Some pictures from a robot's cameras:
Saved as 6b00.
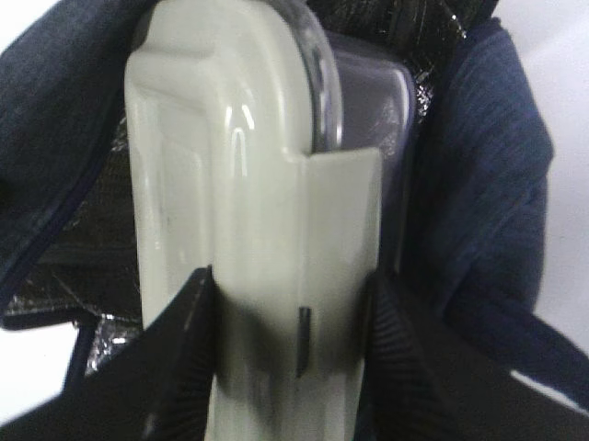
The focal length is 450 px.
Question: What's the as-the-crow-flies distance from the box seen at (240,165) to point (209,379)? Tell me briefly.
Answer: approx 4.8 cm

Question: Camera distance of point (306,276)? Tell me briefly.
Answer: Approximately 9.4 cm.

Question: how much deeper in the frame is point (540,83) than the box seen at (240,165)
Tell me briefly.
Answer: It's 21.1 cm farther away.

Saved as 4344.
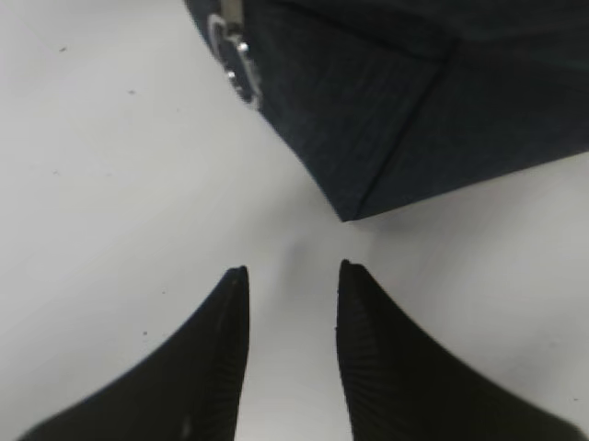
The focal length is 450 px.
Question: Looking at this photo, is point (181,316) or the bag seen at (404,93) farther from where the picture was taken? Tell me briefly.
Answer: Point (181,316), it's more distant.

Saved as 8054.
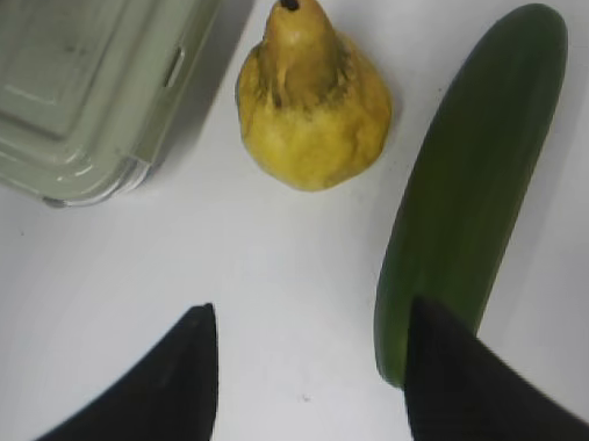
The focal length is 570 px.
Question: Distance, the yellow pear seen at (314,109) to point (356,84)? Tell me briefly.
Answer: Approximately 2.2 cm.

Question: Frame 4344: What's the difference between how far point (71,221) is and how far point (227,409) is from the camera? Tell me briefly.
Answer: by 9.5 cm

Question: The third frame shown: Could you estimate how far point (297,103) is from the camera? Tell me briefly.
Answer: Around 22.6 cm.

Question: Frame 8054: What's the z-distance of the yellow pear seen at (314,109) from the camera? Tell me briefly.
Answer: The yellow pear seen at (314,109) sits about 22.6 cm away.

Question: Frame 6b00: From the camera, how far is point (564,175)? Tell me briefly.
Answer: Its depth is about 28.0 cm.

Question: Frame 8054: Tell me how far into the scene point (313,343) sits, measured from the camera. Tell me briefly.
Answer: It's 27.7 cm away.

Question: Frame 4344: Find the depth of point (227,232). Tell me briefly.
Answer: Depth: 18.8 cm.

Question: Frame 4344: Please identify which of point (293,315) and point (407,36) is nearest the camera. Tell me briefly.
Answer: Point (407,36), it seems.

